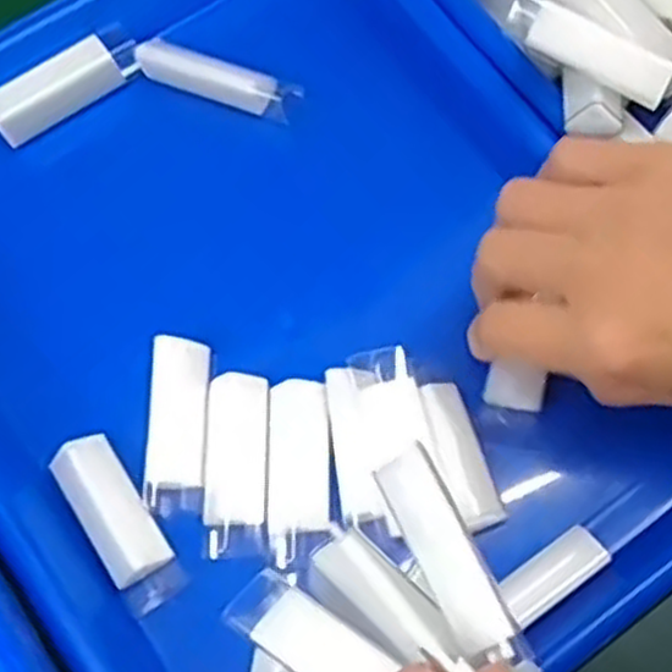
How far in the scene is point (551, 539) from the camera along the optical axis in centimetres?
31.8

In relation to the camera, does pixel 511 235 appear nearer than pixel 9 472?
Yes

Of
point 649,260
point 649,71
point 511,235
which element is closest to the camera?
point 649,260

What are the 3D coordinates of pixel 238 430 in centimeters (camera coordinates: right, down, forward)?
(-3.5, 3.6, 34.5)

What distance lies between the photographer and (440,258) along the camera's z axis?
380mm

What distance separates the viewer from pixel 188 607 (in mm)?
331

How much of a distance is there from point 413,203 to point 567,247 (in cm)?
11.7

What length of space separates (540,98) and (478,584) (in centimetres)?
20.8

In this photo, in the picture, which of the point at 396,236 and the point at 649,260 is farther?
the point at 396,236

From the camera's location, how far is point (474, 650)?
8.79 inches

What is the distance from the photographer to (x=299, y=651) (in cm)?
23.3

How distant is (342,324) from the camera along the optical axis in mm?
385

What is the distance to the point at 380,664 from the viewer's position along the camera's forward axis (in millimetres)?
232

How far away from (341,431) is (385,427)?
0.016 metres

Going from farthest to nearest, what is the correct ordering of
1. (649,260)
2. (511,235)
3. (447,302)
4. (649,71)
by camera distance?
(447,302) → (649,71) → (511,235) → (649,260)

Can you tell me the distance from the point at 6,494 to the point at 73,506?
22mm

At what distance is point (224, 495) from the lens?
1.113ft

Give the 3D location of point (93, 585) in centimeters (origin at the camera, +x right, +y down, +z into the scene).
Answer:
(-8.3, 8.8, 32.8)

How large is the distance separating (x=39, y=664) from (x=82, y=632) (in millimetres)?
18

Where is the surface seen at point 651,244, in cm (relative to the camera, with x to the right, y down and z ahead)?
(9.4, -2.7, 26.1)

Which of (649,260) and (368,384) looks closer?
(649,260)

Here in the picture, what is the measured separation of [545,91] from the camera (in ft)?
1.171
